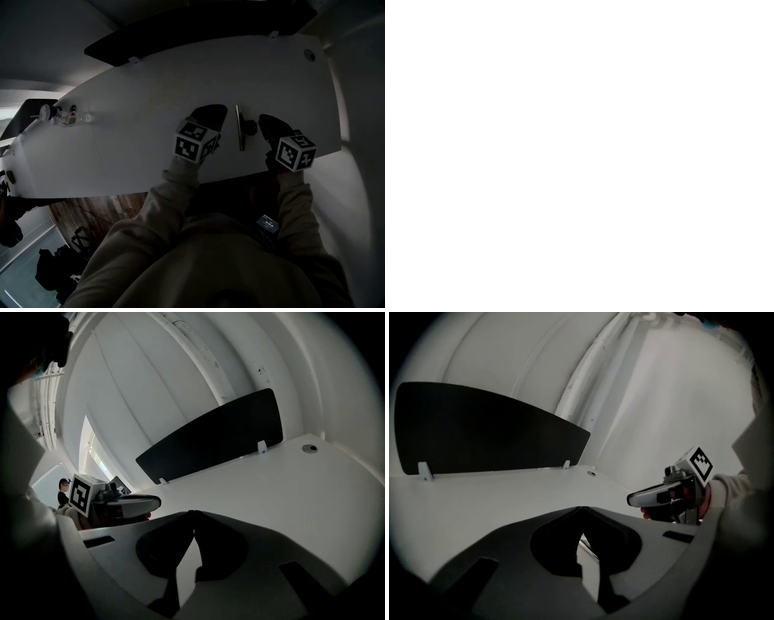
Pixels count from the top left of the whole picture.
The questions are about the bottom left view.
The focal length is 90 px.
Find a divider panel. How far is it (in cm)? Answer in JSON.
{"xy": [211, 441], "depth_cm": 39.1}
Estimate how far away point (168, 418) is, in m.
0.492
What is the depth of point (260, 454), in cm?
36.2
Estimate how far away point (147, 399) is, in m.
0.445
